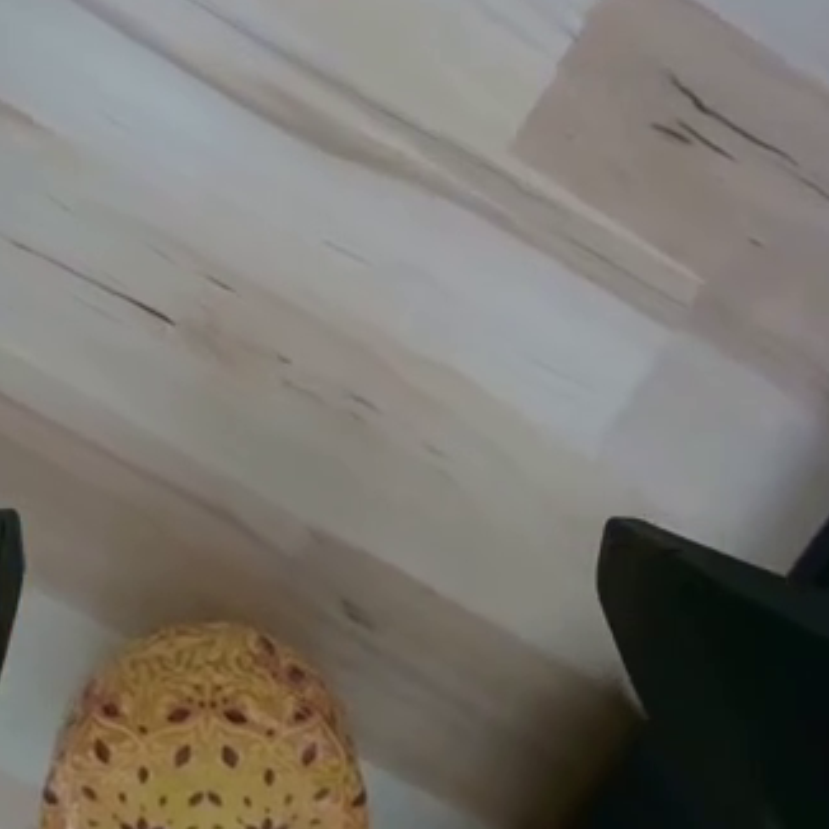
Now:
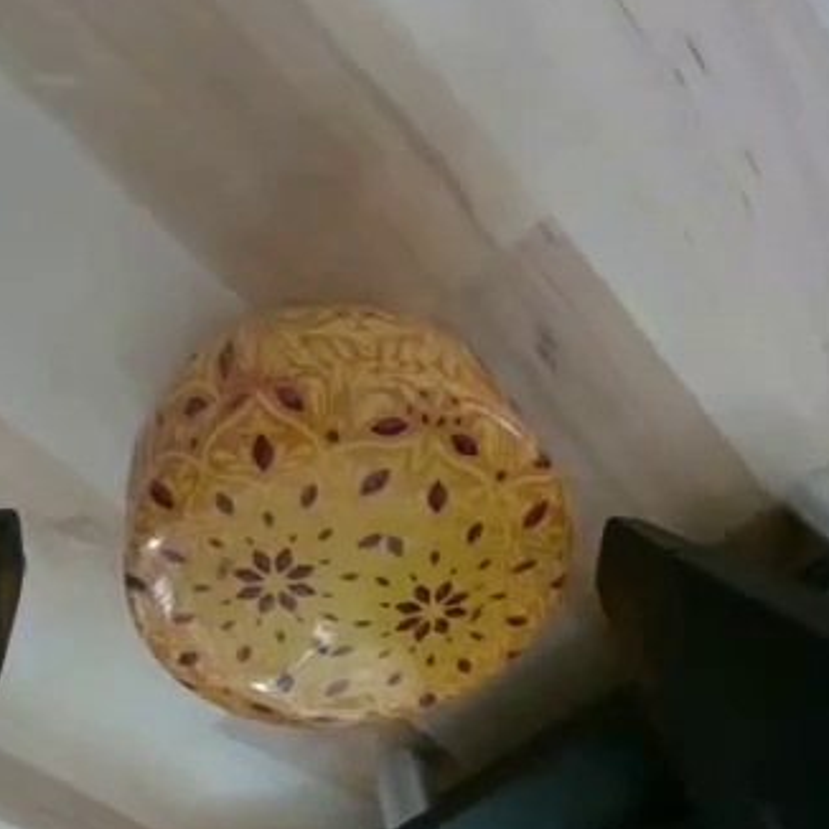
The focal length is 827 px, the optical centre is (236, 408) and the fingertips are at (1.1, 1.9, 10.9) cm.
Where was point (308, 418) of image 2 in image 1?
[124, 720]
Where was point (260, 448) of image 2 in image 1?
[100, 748]
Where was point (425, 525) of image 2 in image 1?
[231, 782]
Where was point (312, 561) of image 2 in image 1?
[161, 822]
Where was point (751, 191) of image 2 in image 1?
[448, 469]
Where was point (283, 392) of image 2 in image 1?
[107, 707]
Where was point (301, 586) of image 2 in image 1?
out of view
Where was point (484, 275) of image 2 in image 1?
[281, 571]
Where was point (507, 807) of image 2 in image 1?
out of view
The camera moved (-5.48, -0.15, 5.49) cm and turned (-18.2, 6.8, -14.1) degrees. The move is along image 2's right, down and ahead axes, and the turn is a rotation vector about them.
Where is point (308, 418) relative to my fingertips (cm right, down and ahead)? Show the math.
Same point in image 1: (124, 720)
Lens distortion: small
Without the rotation = (124, 720) rotated by (18.2, -6.8, 14.1) degrees = (-8, 404)
Disparity in x = -8 - 308 = -316 px
Pixels from centre = -8 - 236 = -244 px
Depth = (focal length * move right - pixels from centre * move ahead) / disparity = (827 * (-5.48) - (-244) * 5.49) / (-316) = (-4531.96 - (-1339.56)) / (-316) = -3192.4 / (-316) = 10.1 cm
Right of the camera = (x - centre x) * depth / focal length = (308 - 236) * 10.1 / 827 = 0.9 cm
Down from the camera = (y - centre y) * depth / focal length = (418 - 408) * 10.1 / 827 = 0.1 cm
From the fingertips = (right, down, depth) - fingertips = (0.9, 0.1, 10.1) - (1.1, 1.9, 10.9) = (-0.2, -1.8, -0.8) cm
Between the fingers? no
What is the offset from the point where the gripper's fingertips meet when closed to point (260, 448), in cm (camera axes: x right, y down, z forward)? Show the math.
Same point in image 1: (100, 748)
Lens distortion: small
Without the rotation = (100, 748) rotated by (18.2, -6.8, 14.1) degrees = (-35, 423)
Disparity in x = -35 - 260 = -295 px
Pixels from centre = -35 - 236 = -271 px
Depth = (focal length * move right - pixels from centre * move ahead) / disparity = (827 * (-5.48) - (-271) * 5.49) / (-295) = (-4531.96 - (-1487.79)) / (-295) = -3044.17 / (-295) = 10.3 cm
Right of the camera = (x - centre x) * depth / focal length = (260 - 236) * 10.3 / 827 = 0.3 cm
Down from the camera = (y - centre y) * depth / focal length = (448 - 408) * 10.3 / 827 = 0.5 cm
From the fingertips = (right, down, depth) - fingertips = (0.3, 0.5, 10.3) - (1.1, 1.9, 10.9) = (-0.8, -1.4, -0.6) cm
Between the fingers? maybe
